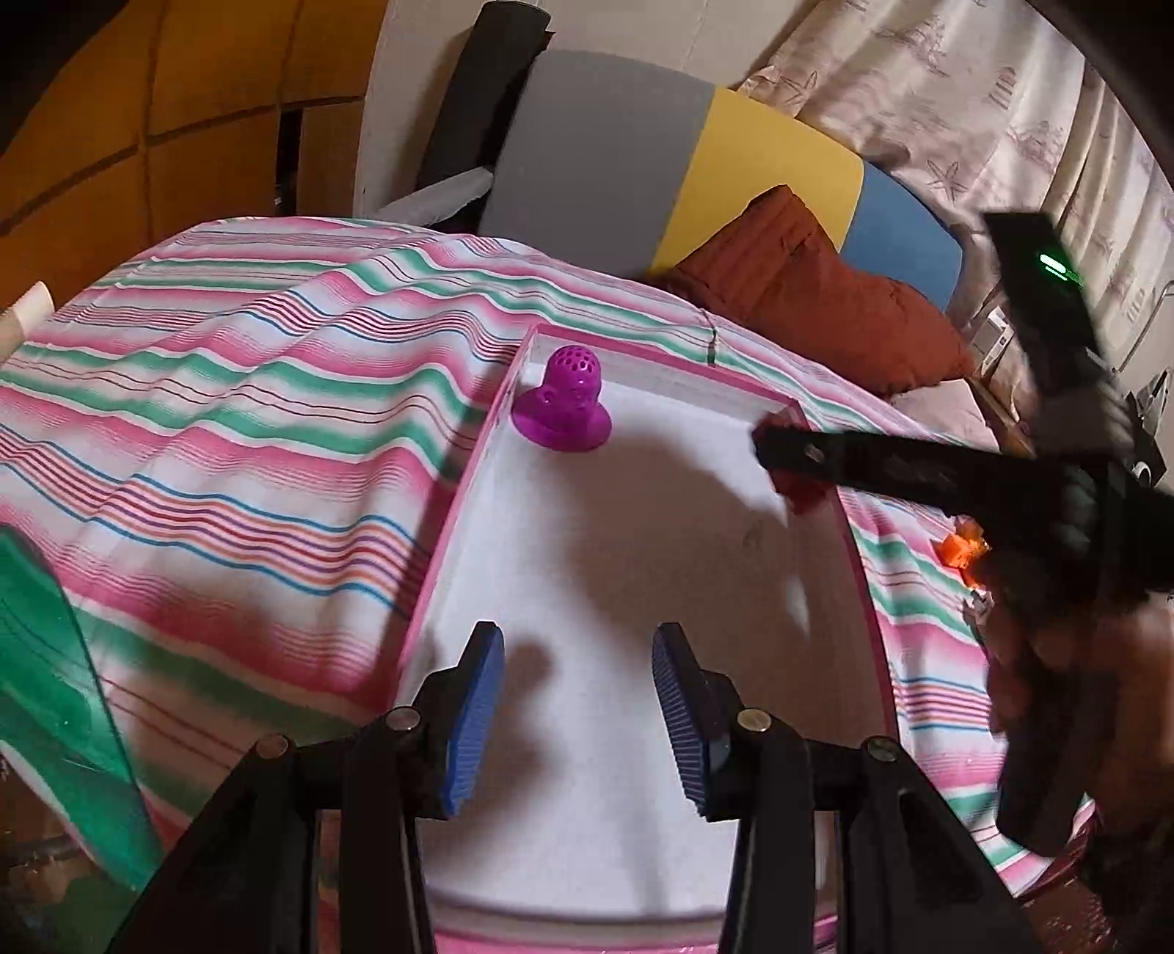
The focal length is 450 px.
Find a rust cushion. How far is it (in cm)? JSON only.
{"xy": [772, 273], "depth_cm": 48.1}
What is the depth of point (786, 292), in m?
0.483
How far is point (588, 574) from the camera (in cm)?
19.0
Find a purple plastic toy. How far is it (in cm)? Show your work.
Pixel: (560, 415)
Opposite edges: (549, 359), (568, 451)
Apparent span = sqrt((568 - 549)^2 + (451 - 359)^2) = 94 px
Physical span: about 5.0 cm
Depth = focal length * physical span / apparent span = 450 * 5.0 / 94 = 23.9 cm
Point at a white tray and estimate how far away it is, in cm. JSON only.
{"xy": [577, 839], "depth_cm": 12.1}
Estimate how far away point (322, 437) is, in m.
0.205
